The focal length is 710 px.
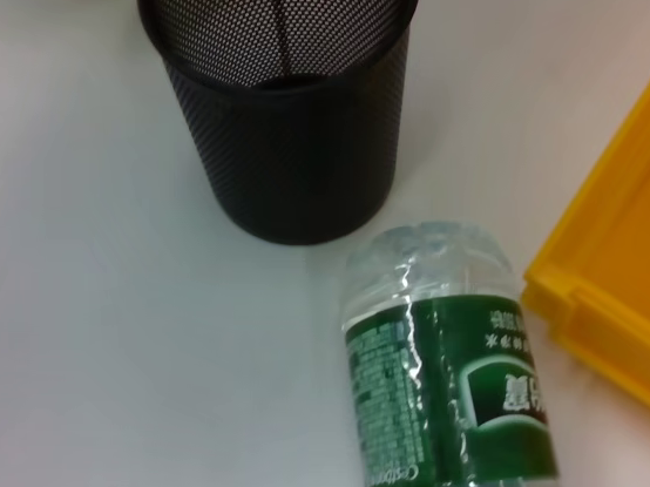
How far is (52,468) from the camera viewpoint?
25.2cm

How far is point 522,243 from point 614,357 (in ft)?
0.209

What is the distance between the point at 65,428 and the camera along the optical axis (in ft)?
0.847

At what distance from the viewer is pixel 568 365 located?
0.261 meters

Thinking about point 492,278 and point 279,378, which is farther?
point 279,378

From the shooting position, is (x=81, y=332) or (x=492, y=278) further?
(x=81, y=332)

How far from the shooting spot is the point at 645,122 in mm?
187

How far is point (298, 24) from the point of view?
11.07 inches

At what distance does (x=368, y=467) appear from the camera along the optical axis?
0.713ft

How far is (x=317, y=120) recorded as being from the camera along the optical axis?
0.212m

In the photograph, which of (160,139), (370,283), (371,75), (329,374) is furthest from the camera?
(160,139)

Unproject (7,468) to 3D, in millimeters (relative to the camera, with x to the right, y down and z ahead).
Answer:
(-113, 80, 253)

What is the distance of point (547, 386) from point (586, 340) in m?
0.032

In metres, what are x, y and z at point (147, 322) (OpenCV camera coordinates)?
(-0.069, 0.030, 0.274)

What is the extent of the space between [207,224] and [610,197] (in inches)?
6.18

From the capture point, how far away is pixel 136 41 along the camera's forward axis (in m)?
0.331

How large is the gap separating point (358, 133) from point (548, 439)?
0.111m

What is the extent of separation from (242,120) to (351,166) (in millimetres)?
49

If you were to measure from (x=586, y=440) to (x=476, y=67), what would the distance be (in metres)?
0.163

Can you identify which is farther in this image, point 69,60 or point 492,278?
point 69,60

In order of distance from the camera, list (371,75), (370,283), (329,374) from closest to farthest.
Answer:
(371,75), (370,283), (329,374)

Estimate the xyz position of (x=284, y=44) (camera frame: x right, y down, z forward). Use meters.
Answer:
(-0.016, -0.081, 0.291)

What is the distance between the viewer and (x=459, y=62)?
1.048 feet
